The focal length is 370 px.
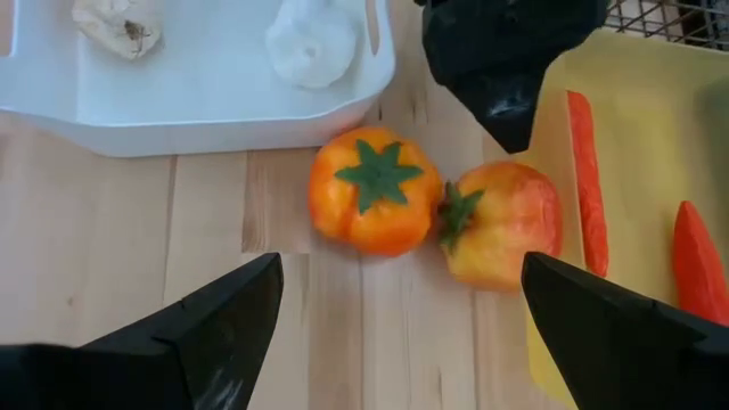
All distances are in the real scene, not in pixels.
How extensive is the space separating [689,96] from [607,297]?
37.1cm

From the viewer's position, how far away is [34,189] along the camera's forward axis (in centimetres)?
21.9

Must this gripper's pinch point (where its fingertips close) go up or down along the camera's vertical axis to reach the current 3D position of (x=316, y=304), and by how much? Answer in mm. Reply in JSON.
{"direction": "down", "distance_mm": 45}

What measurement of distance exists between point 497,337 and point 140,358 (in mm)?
251

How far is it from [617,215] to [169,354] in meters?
0.340

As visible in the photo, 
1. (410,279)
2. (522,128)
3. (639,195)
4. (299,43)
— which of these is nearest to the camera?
(522,128)

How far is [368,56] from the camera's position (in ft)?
0.744

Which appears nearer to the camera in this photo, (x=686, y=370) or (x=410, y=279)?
(x=686, y=370)

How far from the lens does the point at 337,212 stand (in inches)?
8.16

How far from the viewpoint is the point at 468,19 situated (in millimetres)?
114

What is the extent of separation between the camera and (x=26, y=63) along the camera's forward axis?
19.2 cm

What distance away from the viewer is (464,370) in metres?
0.248

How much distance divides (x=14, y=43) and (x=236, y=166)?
12.3cm

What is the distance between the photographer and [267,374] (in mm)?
224

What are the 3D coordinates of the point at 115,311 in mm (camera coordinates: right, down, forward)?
(-149, 62, 215)

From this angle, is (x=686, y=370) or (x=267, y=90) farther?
(x=267, y=90)

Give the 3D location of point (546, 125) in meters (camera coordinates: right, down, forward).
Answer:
(0.124, -0.057, 0.256)

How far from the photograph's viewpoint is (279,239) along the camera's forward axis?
242 millimetres

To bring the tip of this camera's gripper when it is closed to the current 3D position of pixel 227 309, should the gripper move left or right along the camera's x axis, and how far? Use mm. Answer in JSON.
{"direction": "left", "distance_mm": 39}

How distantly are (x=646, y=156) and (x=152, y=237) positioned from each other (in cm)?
39.5

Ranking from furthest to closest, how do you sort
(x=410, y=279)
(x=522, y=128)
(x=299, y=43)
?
(x=410, y=279) > (x=299, y=43) > (x=522, y=128)

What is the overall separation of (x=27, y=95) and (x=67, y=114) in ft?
0.107

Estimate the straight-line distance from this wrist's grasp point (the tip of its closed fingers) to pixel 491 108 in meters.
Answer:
0.105

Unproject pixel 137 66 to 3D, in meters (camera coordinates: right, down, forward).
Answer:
(-0.155, -0.094, 0.244)

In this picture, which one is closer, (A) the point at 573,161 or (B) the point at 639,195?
(A) the point at 573,161

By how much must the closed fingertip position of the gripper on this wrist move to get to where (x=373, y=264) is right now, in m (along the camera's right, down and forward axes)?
(-0.007, 0.021, 0.142)

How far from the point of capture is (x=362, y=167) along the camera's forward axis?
20.9 cm
